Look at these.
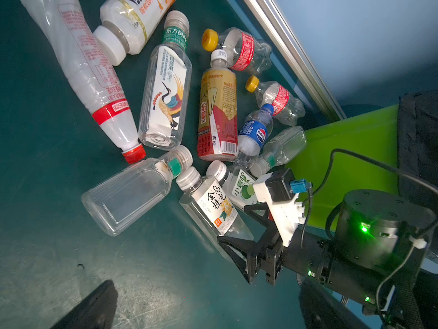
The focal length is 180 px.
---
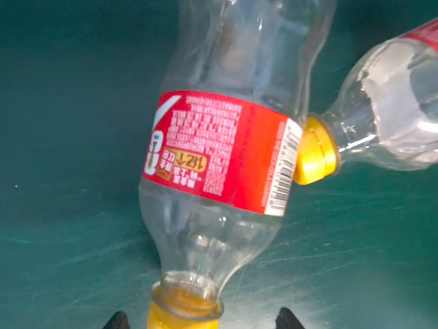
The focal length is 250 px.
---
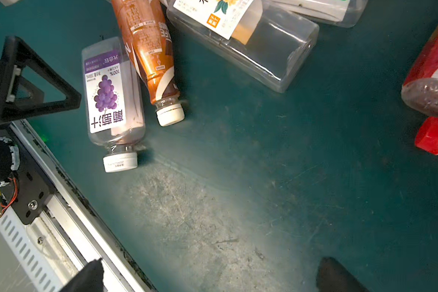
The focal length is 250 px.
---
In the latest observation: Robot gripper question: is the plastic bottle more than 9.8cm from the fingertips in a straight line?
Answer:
Yes
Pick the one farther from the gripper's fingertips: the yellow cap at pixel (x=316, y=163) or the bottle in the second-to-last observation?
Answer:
yellow cap
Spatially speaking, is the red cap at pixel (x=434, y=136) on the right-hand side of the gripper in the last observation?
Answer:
Yes
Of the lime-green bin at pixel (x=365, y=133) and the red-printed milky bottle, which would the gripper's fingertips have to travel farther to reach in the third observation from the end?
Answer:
lime-green bin
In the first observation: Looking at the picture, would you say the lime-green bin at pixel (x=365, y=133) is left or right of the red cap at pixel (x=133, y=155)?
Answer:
right
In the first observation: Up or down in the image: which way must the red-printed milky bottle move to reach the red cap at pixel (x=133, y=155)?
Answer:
down
